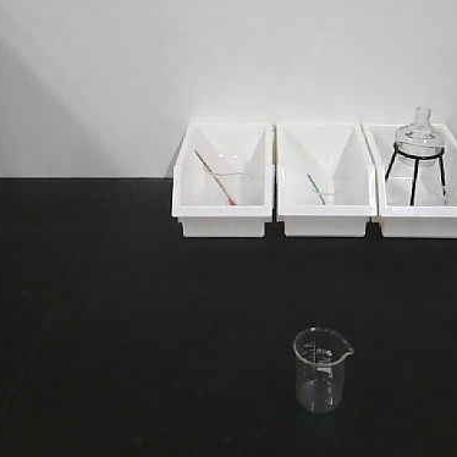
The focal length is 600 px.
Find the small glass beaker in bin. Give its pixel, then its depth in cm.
(229, 165), 111.5 cm
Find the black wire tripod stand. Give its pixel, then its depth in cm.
(440, 155), 105.0 cm
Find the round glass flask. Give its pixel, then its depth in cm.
(420, 144), 96.7 cm
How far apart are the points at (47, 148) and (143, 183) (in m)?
0.192
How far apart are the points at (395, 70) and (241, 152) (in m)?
0.316
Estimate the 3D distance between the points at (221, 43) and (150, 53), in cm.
12.4
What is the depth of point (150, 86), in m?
1.076
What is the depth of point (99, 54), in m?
1.054
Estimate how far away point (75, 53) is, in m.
1.060
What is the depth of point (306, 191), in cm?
109.3
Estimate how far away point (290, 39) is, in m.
1.043
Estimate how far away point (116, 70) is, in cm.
106.1
